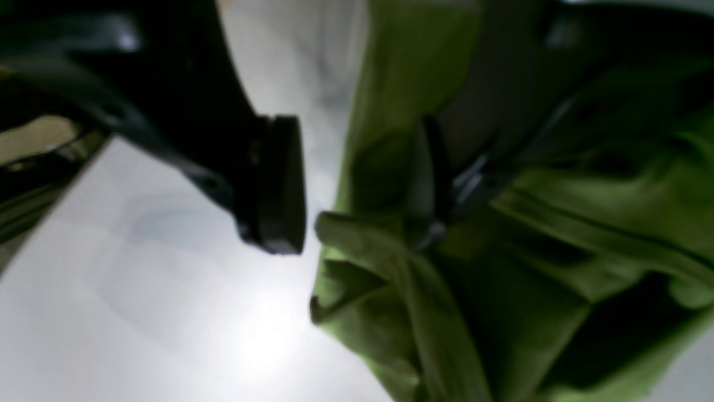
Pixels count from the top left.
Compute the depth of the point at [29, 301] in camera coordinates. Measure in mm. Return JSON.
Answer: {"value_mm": 250}
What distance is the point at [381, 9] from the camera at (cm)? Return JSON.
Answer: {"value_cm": 15.1}
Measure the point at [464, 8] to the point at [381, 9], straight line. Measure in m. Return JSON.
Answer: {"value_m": 0.037}
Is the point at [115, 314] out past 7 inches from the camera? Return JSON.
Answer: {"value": true}
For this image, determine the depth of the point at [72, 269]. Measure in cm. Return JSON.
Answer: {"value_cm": 23.4}
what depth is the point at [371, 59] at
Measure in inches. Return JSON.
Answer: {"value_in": 5.9}
